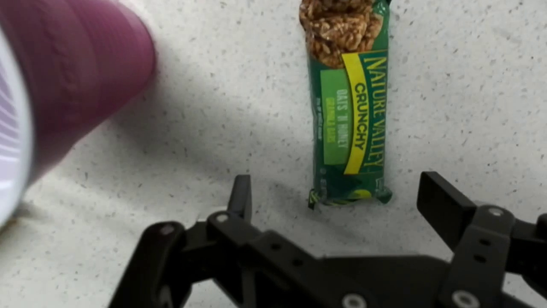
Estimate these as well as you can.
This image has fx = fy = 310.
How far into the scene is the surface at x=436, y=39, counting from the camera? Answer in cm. roughly 17.2 centimetres
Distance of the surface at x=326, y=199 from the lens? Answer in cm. roughly 18.6 centimetres
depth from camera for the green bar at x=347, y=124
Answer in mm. roughly 165 millimetres
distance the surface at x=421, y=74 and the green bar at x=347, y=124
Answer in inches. roughly 2.2 inches
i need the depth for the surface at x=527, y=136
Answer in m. roughly 0.190 metres
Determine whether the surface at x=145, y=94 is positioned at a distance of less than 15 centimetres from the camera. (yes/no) no
